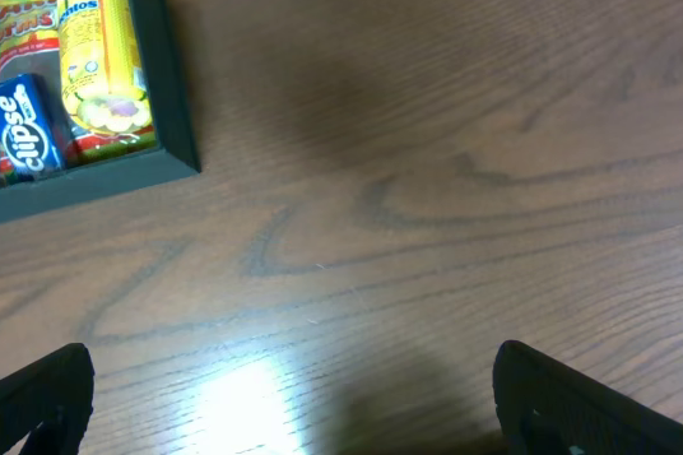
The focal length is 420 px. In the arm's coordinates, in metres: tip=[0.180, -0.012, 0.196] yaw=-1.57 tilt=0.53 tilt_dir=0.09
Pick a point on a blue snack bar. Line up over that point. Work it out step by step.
Blue snack bar: at (29, 148)
Where the gripper would land: (304, 299)
Offset right in the image ≈ -0.181 m
Offset up in the image ≈ 0.100 m
Image right, in the arm's axes = (cos(yaw), sin(yaw)) = (cos(-1.57), sin(-1.57)) = (0.001, -1.000)
Image up, in the arm's axes = (-sin(yaw), cos(yaw)) = (1.000, 0.001)
Move = offset right * image right + offset up * image up = -0.181 * (0.001, -1.000) + 0.100 * (1.000, 0.001) = (0.100, 0.181) m
New position = tip + move = (0.180, -0.012) + (0.100, 0.181) = (0.280, 0.169) m
Distance to move = sqrt(0.100^2 + 0.181^2) = 0.207 m
Already lined up (within 0.02 m)? 0.207 >= 0.02, so no
